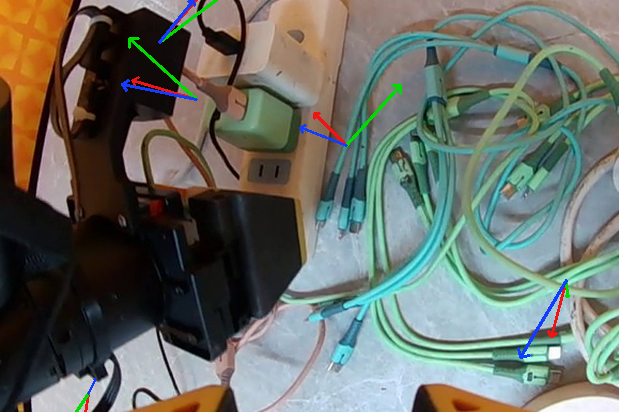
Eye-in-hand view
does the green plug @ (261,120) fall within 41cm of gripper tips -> Yes
